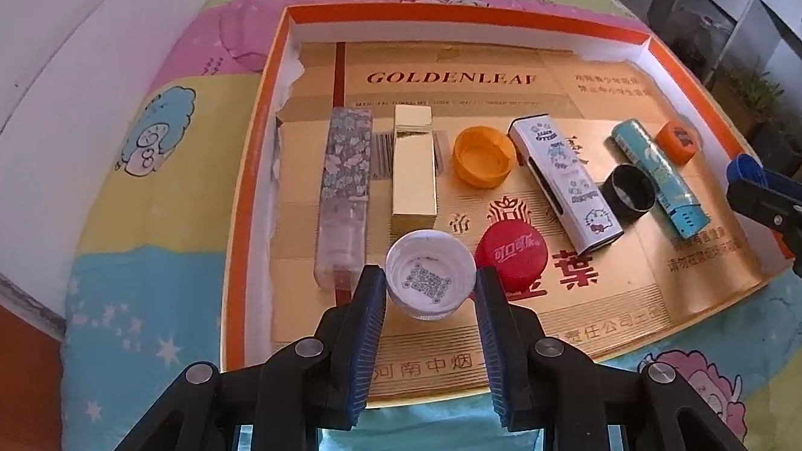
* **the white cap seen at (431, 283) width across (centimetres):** 3
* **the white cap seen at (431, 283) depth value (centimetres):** 12
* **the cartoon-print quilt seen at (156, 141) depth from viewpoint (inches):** 7
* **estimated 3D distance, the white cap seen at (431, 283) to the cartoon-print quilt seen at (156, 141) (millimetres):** 175
